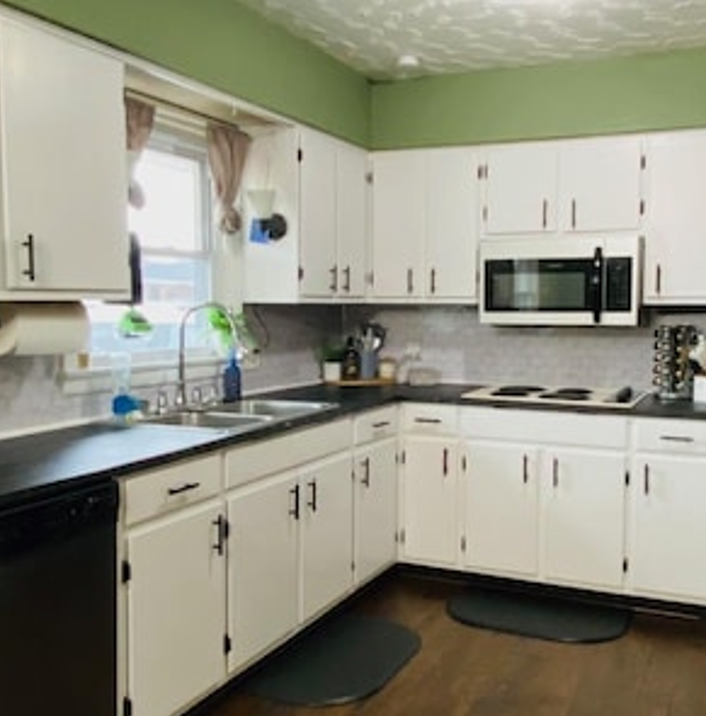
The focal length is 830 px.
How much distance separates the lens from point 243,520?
9.39ft

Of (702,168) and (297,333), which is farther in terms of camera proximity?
(297,333)

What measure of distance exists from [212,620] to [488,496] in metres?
1.54

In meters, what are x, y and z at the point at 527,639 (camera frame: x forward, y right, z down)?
(3.35, 0.72, 1.15)

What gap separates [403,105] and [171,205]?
1.42 m

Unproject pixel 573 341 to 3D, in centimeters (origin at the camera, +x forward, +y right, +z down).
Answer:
(419, 115, -9)

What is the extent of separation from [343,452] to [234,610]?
89 cm

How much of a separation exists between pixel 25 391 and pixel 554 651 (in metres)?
2.20

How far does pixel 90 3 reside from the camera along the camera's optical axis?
2.61 meters

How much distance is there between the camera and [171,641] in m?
2.56

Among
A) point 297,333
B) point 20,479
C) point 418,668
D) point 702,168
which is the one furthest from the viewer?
point 297,333

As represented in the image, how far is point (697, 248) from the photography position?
370 centimetres

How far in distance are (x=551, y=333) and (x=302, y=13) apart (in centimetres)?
198

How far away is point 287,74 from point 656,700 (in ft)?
9.55

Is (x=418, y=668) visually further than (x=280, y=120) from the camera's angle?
No

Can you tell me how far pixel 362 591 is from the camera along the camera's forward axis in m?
3.84

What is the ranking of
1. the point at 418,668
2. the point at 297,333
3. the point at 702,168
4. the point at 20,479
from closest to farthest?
the point at 20,479
the point at 418,668
the point at 702,168
the point at 297,333

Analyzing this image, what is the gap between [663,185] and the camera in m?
3.76

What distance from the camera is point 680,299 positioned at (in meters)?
3.74

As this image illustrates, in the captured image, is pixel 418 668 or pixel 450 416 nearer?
pixel 418 668

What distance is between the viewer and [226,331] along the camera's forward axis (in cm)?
362

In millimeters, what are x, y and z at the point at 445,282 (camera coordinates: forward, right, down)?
(4243, 486, -389)

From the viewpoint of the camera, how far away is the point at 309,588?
3.27m
